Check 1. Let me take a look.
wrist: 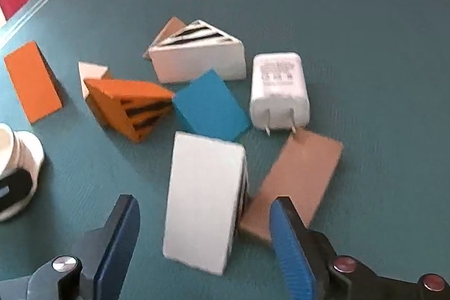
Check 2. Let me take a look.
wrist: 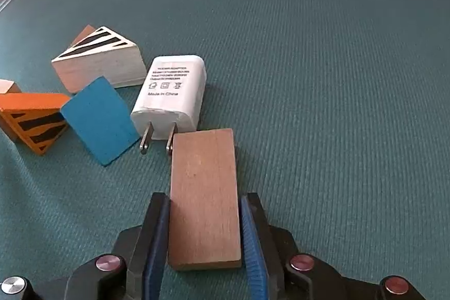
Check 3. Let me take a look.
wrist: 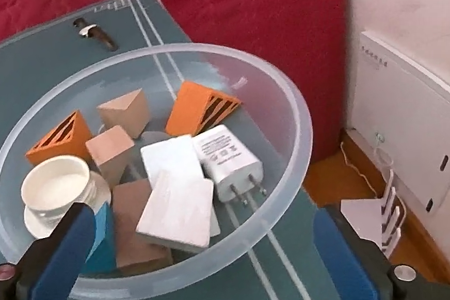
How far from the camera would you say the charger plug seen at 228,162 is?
The camera sees the charger plug seen at 228,162 at a depth of 18.2 centimeters.
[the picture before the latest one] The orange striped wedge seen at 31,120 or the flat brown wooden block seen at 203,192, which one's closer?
Out of the flat brown wooden block seen at 203,192 and the orange striped wedge seen at 31,120, closest to the camera is the flat brown wooden block.
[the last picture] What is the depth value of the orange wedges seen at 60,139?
Relative to the camera, the orange wedges seen at 60,139 sits at a depth of 21.7 centimeters.
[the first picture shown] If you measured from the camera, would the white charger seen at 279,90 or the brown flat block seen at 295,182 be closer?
The white charger seen at 279,90 and the brown flat block seen at 295,182 differ in depth, and the closer of them is the brown flat block.
